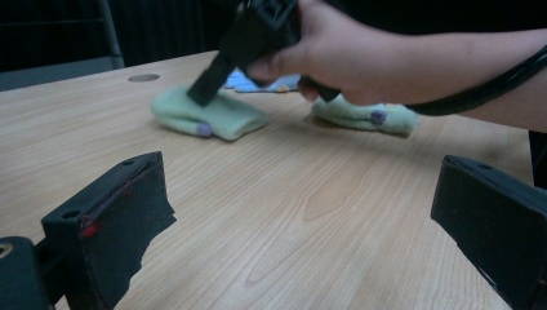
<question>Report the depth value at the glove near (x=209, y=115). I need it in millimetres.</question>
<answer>~283 millimetres</answer>
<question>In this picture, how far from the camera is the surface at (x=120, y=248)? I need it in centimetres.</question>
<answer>~7.0 centimetres</answer>
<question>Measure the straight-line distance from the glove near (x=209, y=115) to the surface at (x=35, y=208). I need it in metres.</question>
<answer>~0.156 metres</answer>
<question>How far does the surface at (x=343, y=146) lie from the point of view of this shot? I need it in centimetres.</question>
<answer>~27.9 centimetres</answer>
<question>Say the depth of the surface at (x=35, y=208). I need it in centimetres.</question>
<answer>~19.2 centimetres</answer>
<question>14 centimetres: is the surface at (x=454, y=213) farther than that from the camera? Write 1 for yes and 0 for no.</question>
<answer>0</answer>
